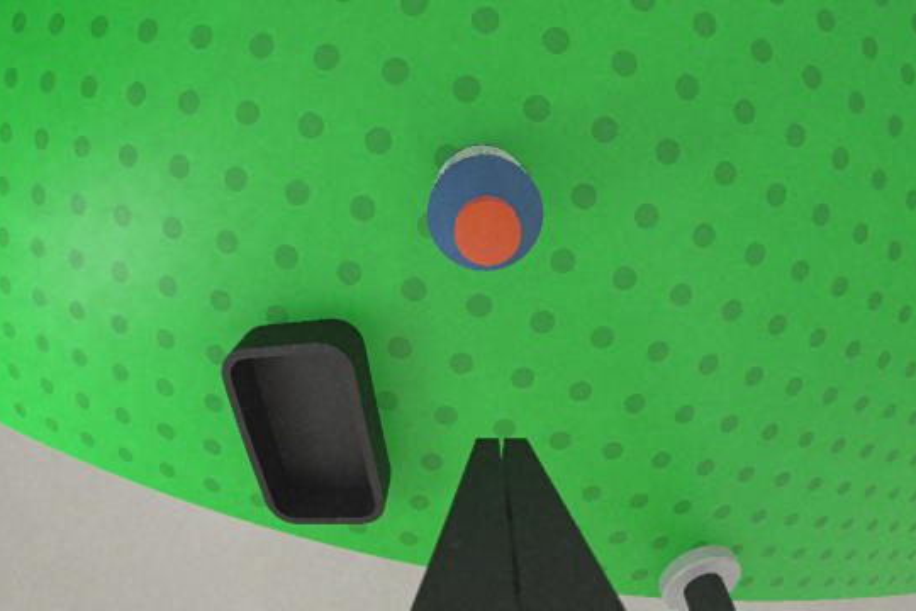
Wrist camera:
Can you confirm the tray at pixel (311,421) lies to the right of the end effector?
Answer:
no
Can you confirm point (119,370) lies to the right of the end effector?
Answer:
no
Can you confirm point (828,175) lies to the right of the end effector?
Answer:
yes
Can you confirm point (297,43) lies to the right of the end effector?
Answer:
no
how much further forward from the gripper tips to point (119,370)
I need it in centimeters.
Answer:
27.6
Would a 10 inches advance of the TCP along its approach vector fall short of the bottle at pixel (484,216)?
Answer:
no
